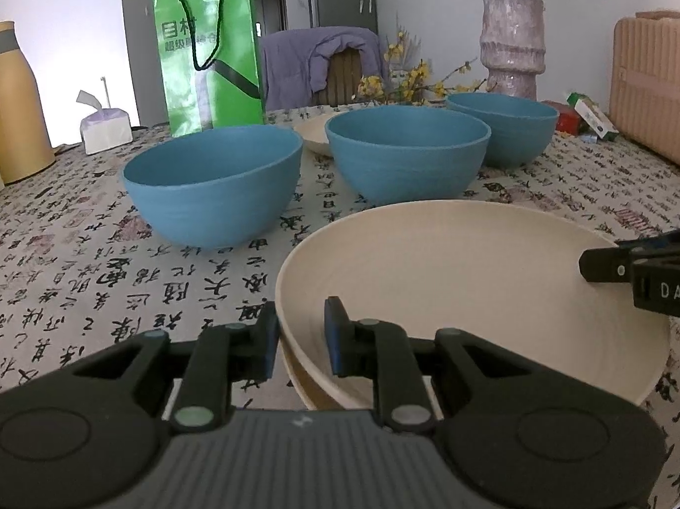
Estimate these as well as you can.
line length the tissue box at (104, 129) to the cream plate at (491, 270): 709 mm.
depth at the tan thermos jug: 496 mm.
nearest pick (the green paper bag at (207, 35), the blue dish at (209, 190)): The blue dish.
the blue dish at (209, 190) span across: 127 mm.
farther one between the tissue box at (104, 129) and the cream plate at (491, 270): The tissue box.
